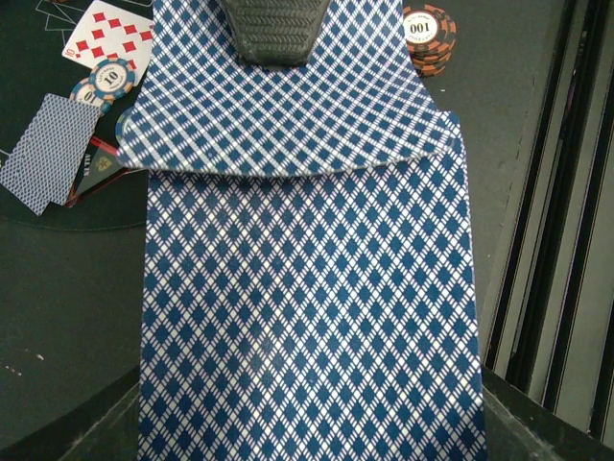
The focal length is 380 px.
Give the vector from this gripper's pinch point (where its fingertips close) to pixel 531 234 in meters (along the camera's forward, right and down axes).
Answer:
(0.172, 0.160, -0.032)

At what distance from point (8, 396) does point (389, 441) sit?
342 mm

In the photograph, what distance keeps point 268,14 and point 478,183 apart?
234mm

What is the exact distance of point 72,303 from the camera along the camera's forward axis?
11.62 inches

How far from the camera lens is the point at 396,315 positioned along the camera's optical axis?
0.245 feet

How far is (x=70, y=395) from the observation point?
28.3 centimetres

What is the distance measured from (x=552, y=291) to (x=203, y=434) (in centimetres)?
26.3

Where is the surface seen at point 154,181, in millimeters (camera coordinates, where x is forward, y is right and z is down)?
(77, -32, -11)

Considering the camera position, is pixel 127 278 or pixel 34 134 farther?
pixel 34 134

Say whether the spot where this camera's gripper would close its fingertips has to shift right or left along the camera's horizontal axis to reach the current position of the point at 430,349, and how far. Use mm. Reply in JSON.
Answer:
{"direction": "right", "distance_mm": 23}

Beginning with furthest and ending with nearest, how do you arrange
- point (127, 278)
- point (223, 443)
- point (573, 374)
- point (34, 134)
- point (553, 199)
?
point (34, 134) → point (127, 278) → point (553, 199) → point (573, 374) → point (223, 443)

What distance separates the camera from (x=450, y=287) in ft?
0.249

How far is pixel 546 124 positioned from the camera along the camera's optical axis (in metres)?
0.279

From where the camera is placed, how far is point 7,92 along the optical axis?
0.337 meters

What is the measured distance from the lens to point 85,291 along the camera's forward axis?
0.969 feet

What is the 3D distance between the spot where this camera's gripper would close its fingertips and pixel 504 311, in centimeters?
21.6

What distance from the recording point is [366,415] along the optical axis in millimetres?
71

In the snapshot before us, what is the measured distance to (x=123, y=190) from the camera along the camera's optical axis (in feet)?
1.003

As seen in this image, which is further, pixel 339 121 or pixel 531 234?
pixel 531 234

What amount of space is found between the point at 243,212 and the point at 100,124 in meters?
0.305

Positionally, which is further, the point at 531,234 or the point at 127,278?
the point at 127,278

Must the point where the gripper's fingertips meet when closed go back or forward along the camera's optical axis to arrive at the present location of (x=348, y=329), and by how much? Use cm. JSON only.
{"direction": "back", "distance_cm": 2.2}

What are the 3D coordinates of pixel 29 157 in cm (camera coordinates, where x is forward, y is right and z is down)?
(31.4, -23.6, -6.4)

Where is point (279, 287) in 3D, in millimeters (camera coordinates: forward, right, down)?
(75, -6, 11)

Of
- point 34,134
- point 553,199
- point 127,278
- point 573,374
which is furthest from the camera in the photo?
point 34,134

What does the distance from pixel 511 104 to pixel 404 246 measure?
0.262m

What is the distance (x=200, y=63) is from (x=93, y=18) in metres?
0.338
